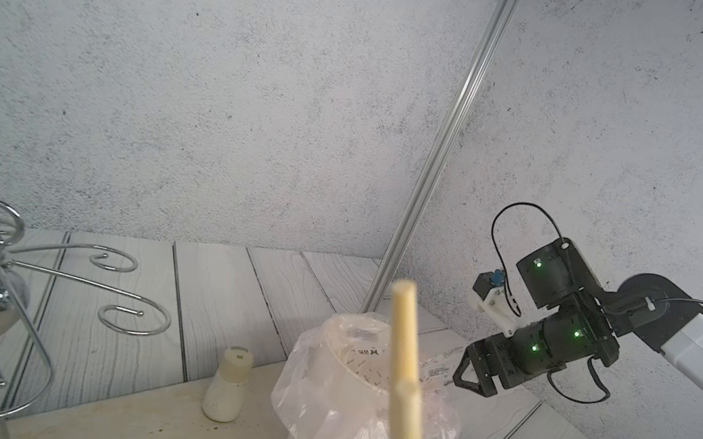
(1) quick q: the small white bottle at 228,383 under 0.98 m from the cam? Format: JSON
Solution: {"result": true}
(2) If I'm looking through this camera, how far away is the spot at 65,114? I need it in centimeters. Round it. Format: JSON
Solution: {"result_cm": 46}
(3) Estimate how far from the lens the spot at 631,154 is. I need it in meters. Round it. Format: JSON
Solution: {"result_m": 0.65}
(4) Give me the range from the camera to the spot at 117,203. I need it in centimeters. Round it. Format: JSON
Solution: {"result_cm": 53}
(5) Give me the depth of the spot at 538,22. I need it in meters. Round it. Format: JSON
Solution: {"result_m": 0.80}
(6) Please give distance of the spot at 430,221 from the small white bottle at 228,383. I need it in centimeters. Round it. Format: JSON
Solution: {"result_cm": 56}
